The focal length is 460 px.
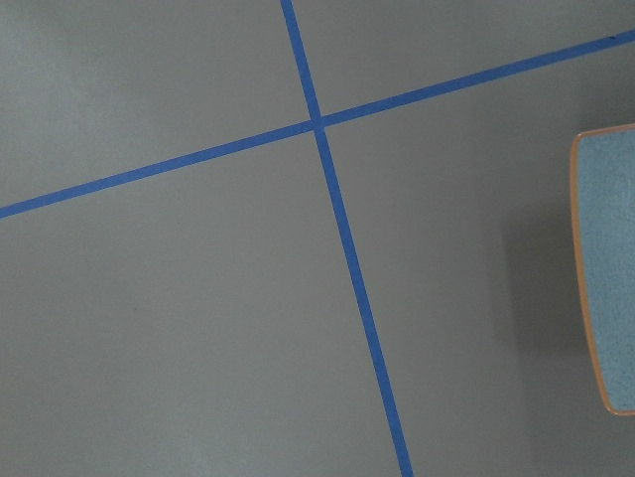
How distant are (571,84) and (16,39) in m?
0.527

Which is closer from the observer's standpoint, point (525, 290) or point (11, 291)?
point (525, 290)

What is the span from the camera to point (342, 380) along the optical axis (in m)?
0.411

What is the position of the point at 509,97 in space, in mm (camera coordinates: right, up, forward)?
(169, 126, 406)

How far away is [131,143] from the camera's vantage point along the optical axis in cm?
43.9

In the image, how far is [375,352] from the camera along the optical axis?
409mm

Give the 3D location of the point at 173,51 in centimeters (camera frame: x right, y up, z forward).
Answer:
(-13.7, 18.0, 43.8)

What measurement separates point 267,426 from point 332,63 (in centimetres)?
33.6

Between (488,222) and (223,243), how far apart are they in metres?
0.238

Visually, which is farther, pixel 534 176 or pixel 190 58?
pixel 190 58

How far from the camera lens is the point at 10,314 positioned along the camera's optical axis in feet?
1.458

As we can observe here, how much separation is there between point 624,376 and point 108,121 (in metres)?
0.485

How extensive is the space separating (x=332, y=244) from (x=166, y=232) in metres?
0.157

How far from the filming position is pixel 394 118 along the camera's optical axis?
1.362 ft

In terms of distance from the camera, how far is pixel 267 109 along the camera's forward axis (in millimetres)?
427

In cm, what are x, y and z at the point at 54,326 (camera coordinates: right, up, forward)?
(-25.2, -8.2, 43.9)

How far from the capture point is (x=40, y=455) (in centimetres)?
43.6

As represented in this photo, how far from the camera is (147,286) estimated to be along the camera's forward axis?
0.432 m

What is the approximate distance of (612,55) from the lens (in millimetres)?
399

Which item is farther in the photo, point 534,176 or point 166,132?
point 166,132

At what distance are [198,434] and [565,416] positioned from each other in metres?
0.322
